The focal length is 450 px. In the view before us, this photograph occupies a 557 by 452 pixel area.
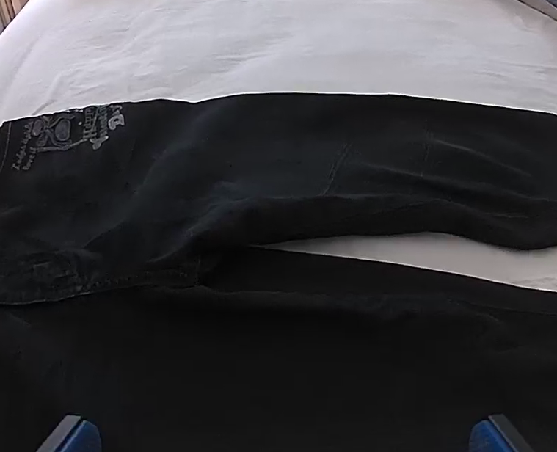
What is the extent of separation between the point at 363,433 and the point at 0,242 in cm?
29.8

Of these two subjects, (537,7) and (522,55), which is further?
(537,7)

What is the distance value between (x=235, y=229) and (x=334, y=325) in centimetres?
8.8

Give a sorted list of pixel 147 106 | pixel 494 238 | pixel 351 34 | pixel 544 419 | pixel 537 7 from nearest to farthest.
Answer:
pixel 544 419 < pixel 494 238 < pixel 147 106 < pixel 351 34 < pixel 537 7

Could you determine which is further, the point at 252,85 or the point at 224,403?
the point at 252,85

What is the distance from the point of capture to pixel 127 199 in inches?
13.52

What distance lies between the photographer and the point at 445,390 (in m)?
0.250

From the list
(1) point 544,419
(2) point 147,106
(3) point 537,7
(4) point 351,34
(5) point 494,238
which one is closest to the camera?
(1) point 544,419

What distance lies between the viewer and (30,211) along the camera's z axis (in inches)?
13.01

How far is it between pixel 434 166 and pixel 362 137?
2.83 inches

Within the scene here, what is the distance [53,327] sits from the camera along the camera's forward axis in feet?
0.866

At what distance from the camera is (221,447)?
226 millimetres

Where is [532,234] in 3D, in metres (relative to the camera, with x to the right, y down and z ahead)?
(0.217, 0.001, 0.346)

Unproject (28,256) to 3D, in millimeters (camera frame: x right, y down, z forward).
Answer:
(-186, 17, 299)

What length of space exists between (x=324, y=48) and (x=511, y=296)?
39.4 cm

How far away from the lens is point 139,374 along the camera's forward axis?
0.249 metres

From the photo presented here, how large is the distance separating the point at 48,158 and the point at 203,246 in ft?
0.651

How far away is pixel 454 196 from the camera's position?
374 mm

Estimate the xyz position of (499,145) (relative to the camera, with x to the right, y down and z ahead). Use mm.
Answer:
(232, -91, 434)

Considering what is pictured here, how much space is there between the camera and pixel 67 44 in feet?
1.894

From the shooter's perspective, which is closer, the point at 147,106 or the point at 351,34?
the point at 147,106

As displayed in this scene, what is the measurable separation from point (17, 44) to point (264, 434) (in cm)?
68.7

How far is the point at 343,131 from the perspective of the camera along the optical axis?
42.3 cm
